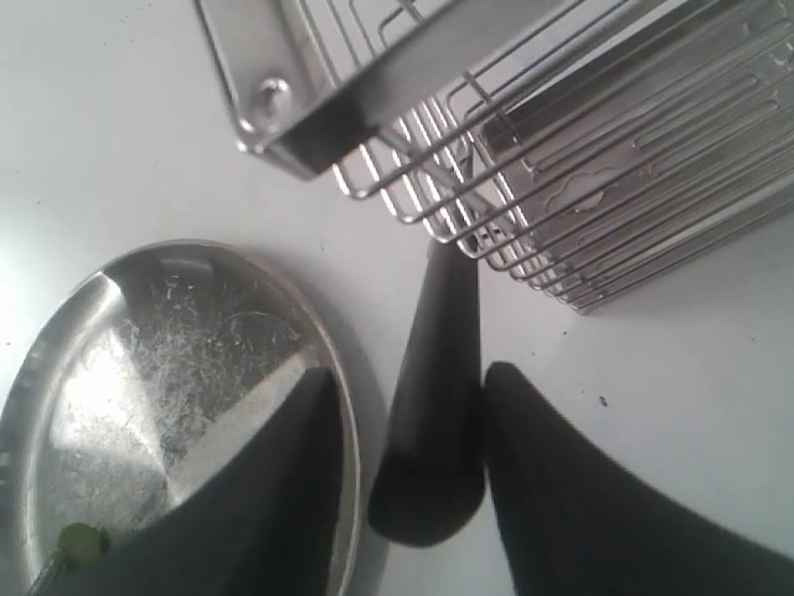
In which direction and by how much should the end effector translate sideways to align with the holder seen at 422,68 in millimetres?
4 mm right
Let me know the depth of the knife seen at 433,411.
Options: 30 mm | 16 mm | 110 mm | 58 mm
110 mm
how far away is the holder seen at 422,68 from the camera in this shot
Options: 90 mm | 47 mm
90 mm
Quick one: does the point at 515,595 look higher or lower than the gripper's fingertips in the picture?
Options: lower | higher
lower
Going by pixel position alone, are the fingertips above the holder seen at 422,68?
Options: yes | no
no
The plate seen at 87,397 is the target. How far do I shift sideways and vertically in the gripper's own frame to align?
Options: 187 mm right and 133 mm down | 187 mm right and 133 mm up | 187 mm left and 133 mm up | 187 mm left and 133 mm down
187 mm left and 133 mm down
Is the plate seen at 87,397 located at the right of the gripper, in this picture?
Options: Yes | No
No
